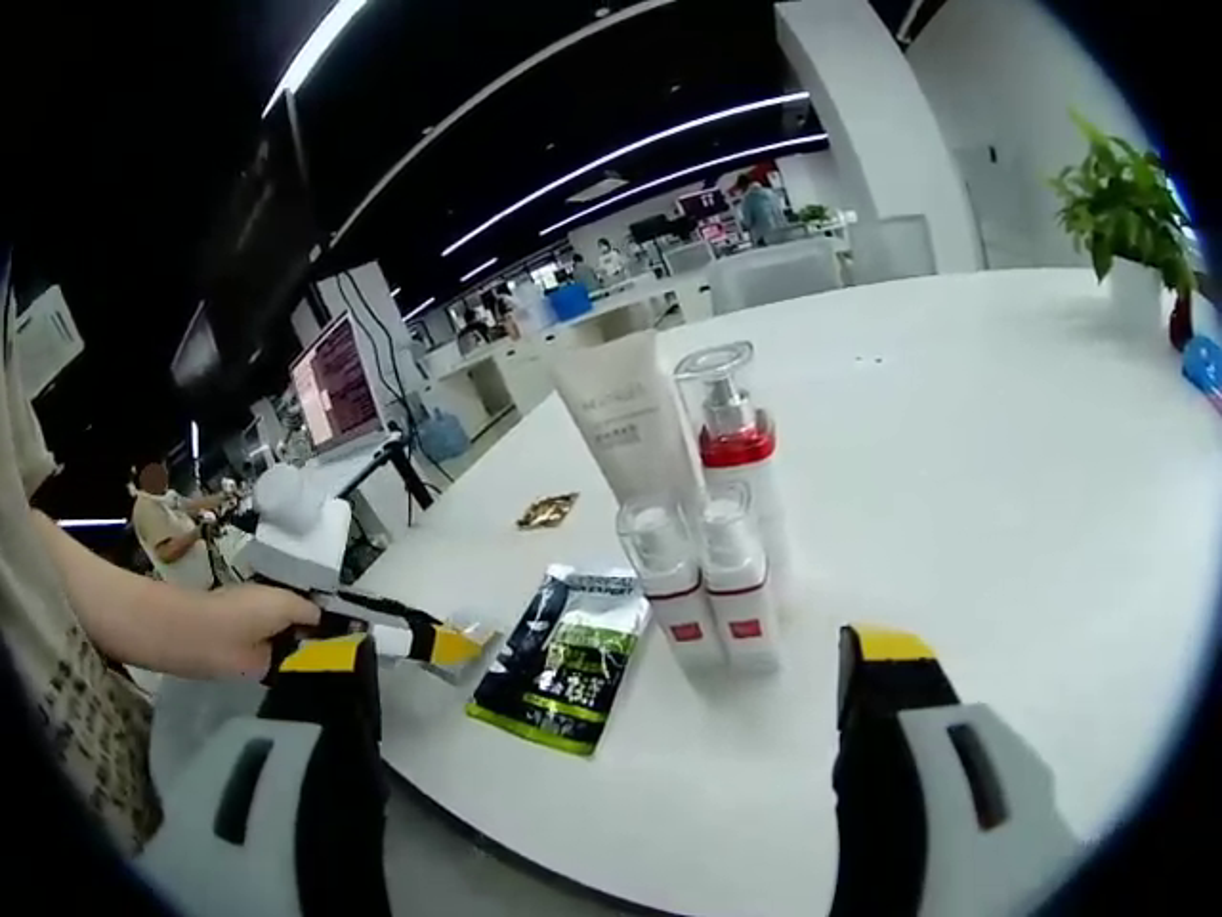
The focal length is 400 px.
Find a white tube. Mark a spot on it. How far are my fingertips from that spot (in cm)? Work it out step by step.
Where the fingertips would meet: at (640, 621), depth: about 12.8 cm
White tube: at (617, 392), depth: about 19.6 cm
Ahead = object depth - fingertip depth = 19.6 - 12.8 = 6.8 cm
Right of the fingertips: about -0.6 cm
Down from the fingertips: about -8.7 cm
Total distance = sqrt(ahead^2 + right^2 + down^2) = sqrt(6.8^2 + (-0.6)^2 + (-8.7)^2) = 11.1 cm
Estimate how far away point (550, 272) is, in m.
4.94
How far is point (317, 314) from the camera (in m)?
0.61
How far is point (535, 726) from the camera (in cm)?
21.4
